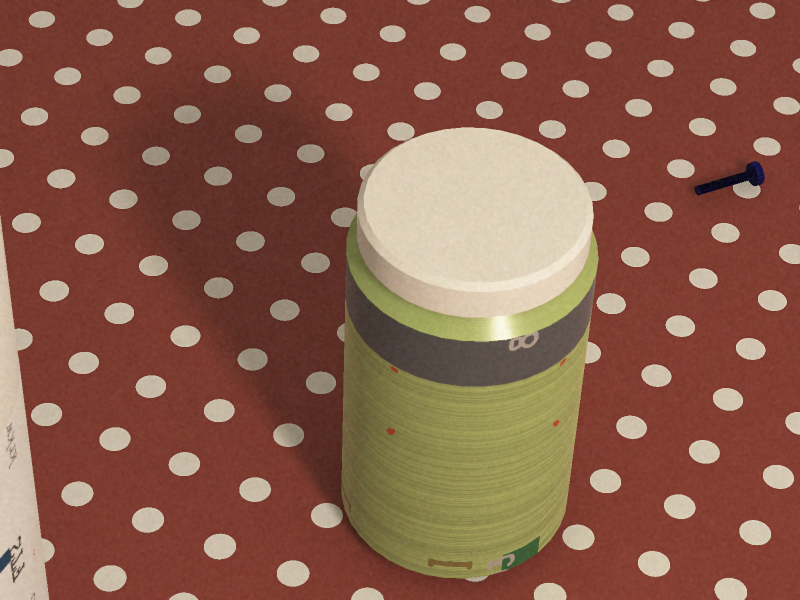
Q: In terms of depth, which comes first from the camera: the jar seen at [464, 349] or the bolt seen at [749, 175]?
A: jar
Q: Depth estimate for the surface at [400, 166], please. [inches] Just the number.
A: 28.6
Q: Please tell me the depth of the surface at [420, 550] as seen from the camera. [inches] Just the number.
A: 30.7
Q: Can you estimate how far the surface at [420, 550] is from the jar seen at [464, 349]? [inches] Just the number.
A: 4.0
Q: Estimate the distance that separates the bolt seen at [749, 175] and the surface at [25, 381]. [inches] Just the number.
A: 11.6
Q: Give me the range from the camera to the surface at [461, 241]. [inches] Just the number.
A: 27.7
